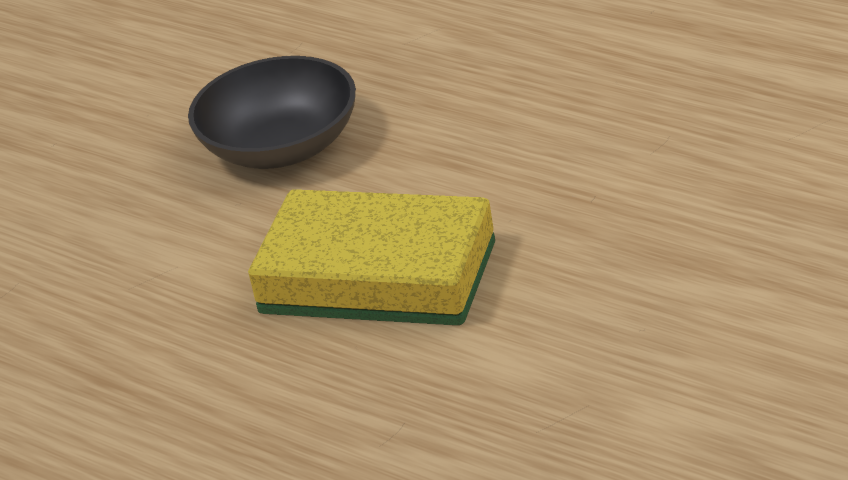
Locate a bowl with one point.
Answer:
(273,111)

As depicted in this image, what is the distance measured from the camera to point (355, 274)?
1005 mm

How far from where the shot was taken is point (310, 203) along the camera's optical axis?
1.056 m

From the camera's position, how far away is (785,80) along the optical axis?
113.1 centimetres

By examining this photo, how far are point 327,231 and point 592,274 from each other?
0.130 m

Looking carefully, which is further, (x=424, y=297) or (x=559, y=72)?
(x=559, y=72)

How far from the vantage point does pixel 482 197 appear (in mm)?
1039

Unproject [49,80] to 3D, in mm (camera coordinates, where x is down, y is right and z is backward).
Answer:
(-93, -217, -1238)

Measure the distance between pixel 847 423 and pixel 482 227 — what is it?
0.208 m

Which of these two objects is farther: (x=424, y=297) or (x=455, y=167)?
(x=455, y=167)

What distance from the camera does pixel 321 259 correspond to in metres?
1.018

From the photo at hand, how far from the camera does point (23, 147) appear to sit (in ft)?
3.888

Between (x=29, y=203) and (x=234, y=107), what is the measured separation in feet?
0.401

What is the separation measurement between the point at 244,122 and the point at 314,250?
16.1 cm

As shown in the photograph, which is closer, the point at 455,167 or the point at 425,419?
the point at 425,419

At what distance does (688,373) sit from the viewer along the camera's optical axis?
957mm

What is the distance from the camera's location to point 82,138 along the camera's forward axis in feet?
3.884

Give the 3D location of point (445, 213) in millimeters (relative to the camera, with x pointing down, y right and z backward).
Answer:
(-13, 10, -1033)
